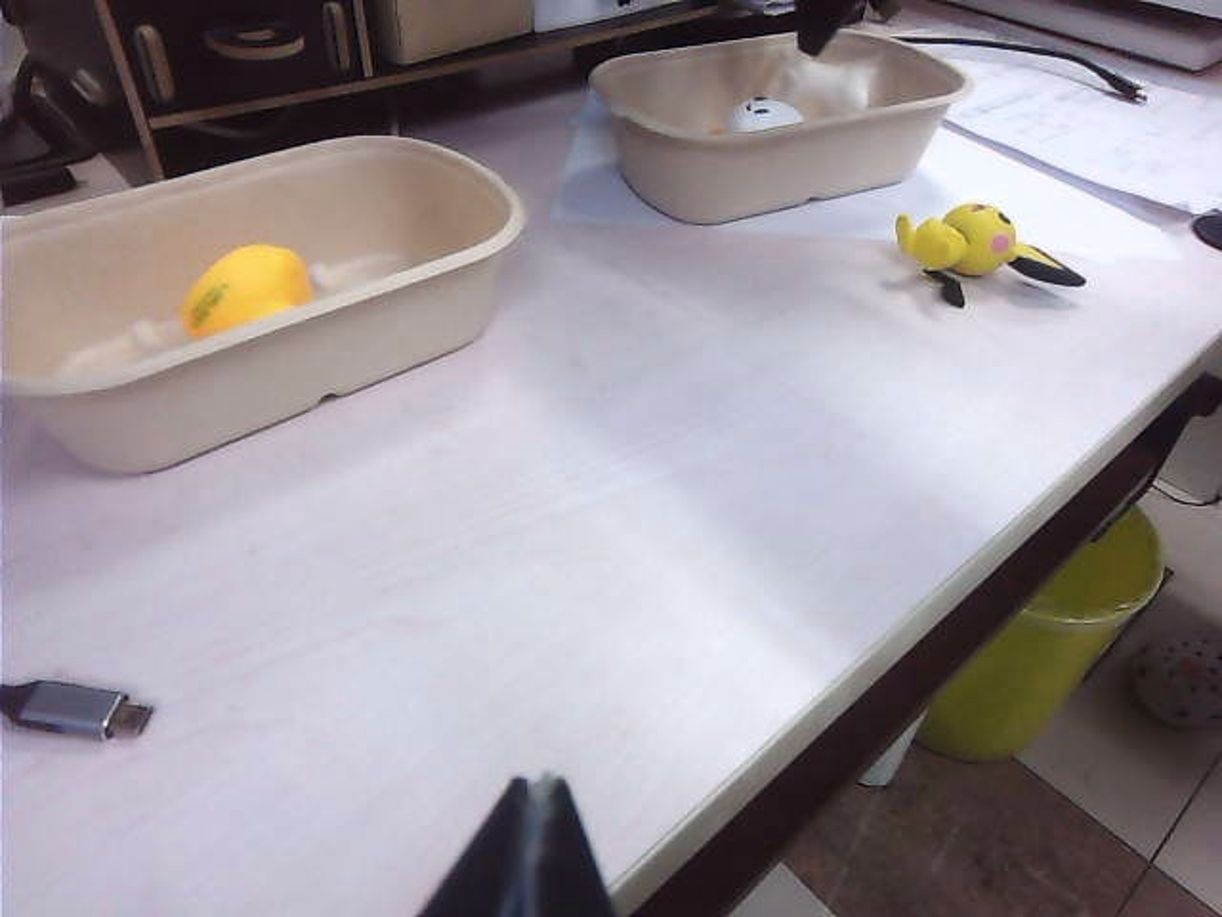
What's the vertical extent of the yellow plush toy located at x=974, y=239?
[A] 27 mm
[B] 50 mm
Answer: [A]
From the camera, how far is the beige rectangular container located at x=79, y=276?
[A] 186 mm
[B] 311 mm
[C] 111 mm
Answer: [B]
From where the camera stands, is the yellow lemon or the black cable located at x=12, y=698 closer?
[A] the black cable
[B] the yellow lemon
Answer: [A]
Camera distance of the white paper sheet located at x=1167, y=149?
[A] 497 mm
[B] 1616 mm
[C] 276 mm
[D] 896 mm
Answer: [A]
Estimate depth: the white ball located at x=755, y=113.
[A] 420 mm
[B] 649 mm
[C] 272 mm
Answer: [A]
